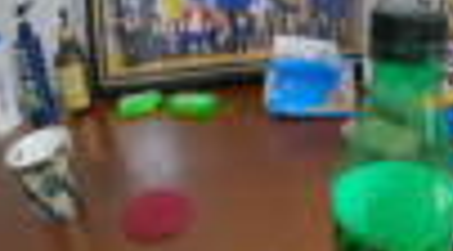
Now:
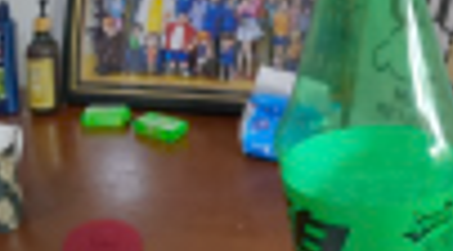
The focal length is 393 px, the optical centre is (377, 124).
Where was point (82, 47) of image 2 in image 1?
[107, 45]
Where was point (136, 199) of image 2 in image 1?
[179, 169]
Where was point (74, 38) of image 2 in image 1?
[97, 39]
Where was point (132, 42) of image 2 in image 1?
[153, 32]
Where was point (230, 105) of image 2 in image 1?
[253, 73]
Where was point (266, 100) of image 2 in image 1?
[285, 65]
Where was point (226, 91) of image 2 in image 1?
[247, 62]
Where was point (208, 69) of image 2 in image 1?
[227, 45]
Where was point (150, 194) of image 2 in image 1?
[192, 163]
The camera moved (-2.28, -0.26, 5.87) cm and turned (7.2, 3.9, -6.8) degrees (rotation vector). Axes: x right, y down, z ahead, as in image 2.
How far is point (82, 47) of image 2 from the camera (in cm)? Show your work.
Match in image 1: (107, 45)
Lens distortion: too large to triangulate
Estimated depth ≈ 56.8 cm
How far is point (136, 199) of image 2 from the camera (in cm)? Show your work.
Match in image 1: (179, 169)
Lens distortion: too large to triangulate
Estimated depth ≈ 38.5 cm
